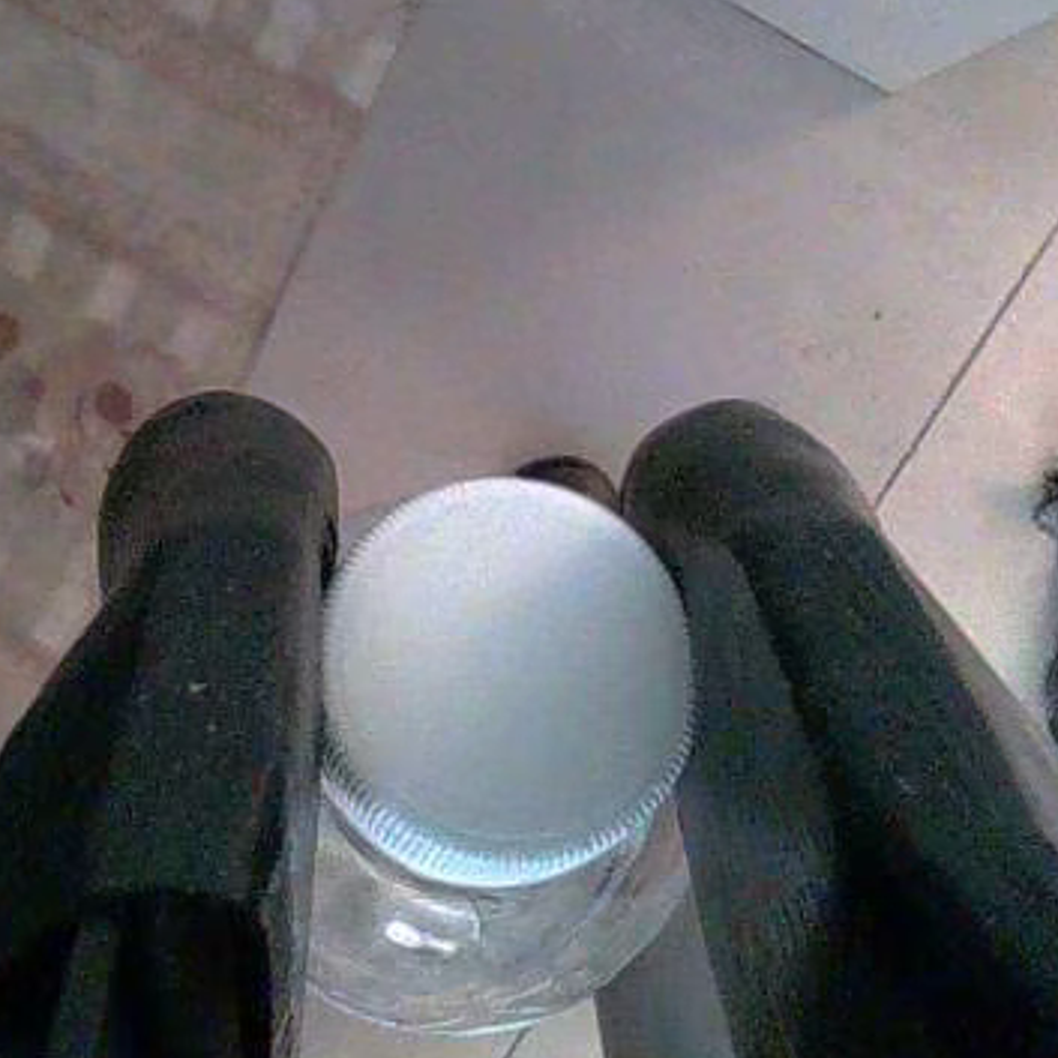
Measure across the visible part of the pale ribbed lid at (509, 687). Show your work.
Actual span ≈ 2.8 cm
Edge pixels: (509, 481), (509, 885)
Apparent span = 885 − 481 = 404 px
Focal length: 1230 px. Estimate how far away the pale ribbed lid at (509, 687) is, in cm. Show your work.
Distance = focal length × actual span ÷ apparent span = 1230 × 2.8 ÷ 404 = 8.5 cm
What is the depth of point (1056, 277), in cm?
60.5
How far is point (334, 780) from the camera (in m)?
0.08
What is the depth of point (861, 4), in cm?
50.4
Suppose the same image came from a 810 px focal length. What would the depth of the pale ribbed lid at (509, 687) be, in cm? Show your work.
Distance = focal length × actual span ÷ apparent span = 810 × 2.8 ÷ 404 = 5.6 cm
